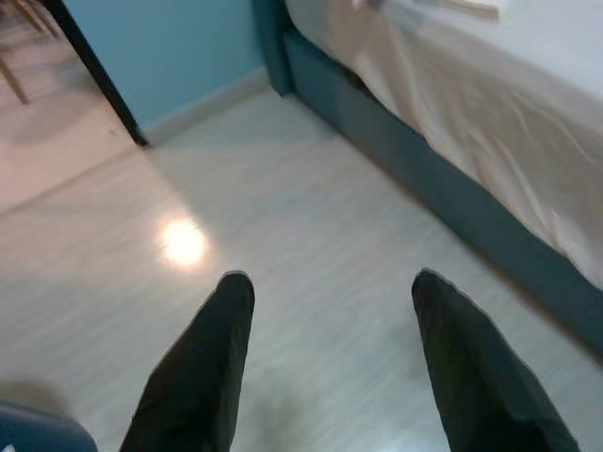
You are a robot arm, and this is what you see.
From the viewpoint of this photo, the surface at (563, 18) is 524 mm away.
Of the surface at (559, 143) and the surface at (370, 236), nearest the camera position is the surface at (559, 143).
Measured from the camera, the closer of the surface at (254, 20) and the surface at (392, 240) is the surface at (392, 240).
